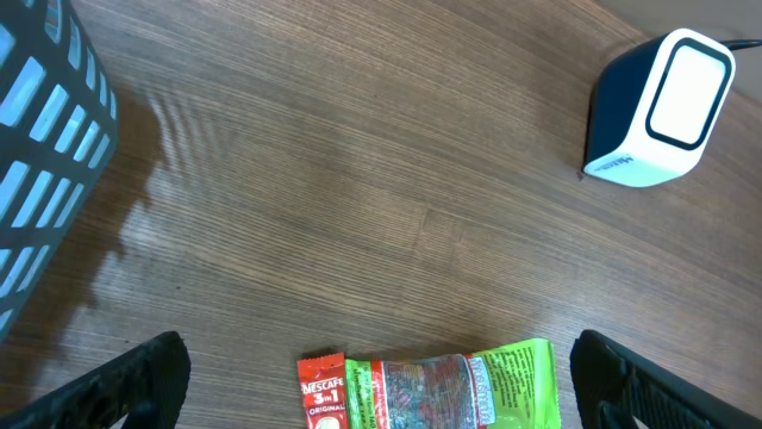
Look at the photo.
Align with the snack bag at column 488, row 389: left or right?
Right.
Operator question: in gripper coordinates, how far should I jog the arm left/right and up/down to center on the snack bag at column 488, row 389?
79 mm right; 170 mm down.
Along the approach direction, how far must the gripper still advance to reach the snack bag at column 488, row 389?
130 mm.
